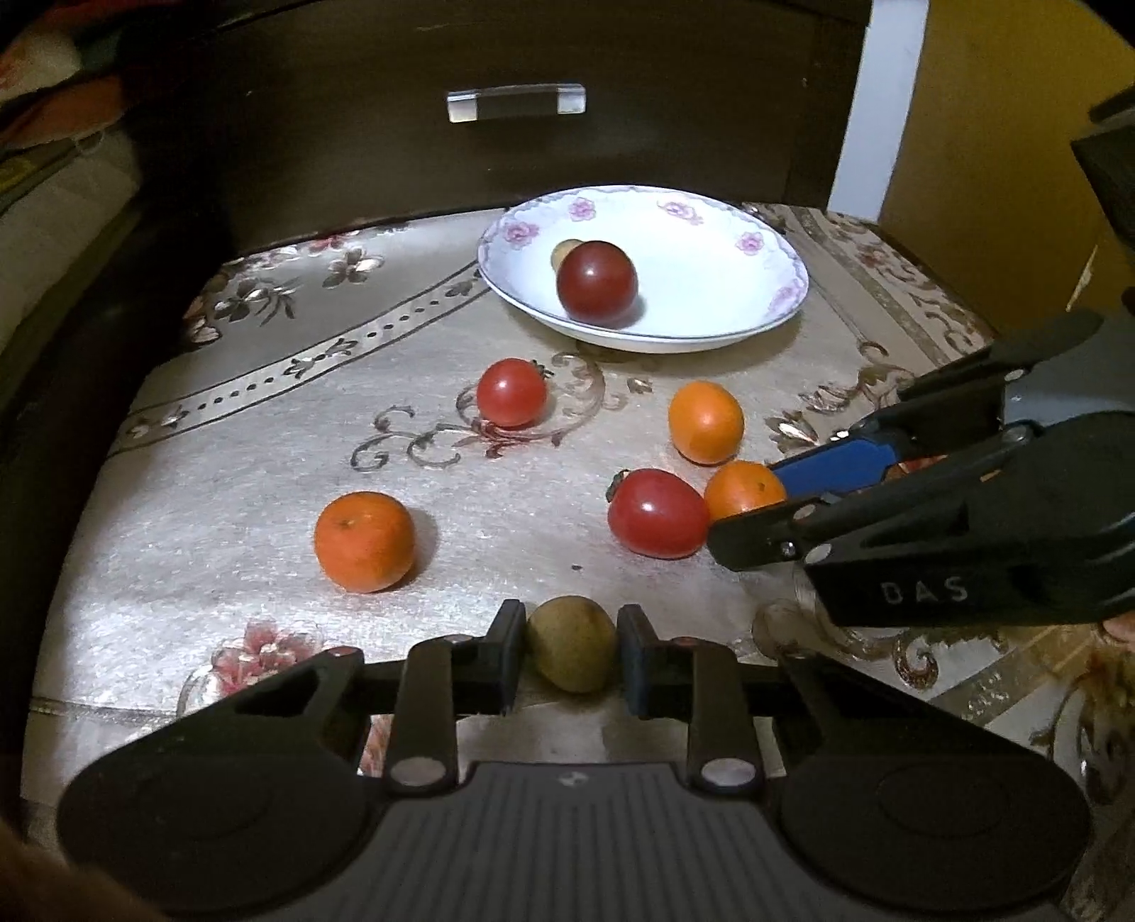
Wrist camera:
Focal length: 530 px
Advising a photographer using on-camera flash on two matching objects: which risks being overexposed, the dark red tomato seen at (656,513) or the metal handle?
the dark red tomato

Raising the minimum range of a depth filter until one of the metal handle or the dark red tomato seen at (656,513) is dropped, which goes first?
the dark red tomato

